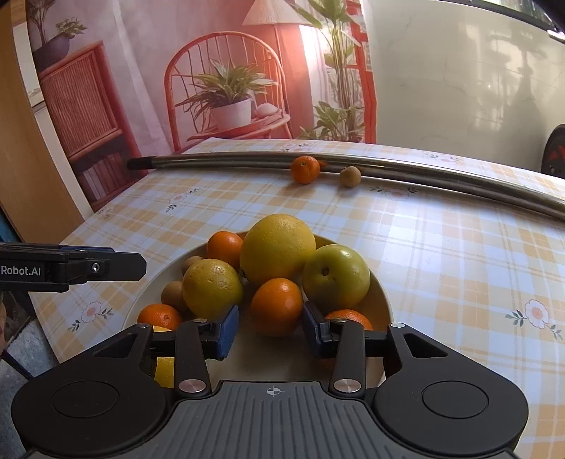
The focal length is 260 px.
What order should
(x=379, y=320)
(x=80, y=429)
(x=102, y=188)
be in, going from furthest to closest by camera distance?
(x=102, y=188), (x=379, y=320), (x=80, y=429)

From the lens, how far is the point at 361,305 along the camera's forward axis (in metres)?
0.168

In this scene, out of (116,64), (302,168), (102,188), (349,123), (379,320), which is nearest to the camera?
(379,320)

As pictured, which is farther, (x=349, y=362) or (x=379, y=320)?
(x=379, y=320)

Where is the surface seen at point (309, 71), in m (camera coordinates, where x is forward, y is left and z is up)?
(0.804, -0.144, 0.644)

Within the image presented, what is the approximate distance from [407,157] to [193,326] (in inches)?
16.42

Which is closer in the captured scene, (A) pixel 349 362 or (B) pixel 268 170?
(A) pixel 349 362

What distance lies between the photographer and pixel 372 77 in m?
0.943

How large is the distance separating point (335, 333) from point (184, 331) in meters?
0.056

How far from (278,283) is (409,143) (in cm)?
136.9

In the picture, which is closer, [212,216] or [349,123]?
[212,216]

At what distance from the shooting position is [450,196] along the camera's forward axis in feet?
0.887

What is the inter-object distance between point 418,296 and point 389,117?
1.278m

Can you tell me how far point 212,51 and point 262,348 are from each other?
2.661ft

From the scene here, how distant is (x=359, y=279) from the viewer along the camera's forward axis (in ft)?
0.521

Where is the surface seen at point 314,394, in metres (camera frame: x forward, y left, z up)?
(0.054, -0.011, -0.034)

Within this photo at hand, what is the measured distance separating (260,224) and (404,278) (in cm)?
12.7

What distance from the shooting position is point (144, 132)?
2.131ft

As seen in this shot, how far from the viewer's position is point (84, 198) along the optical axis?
0.640 m

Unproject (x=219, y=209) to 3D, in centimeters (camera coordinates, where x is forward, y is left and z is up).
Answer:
(34.4, 6.7, 5.0)

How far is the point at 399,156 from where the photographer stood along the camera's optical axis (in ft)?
1.245

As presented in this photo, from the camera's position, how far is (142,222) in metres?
0.366

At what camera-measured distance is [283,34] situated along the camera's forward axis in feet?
2.231
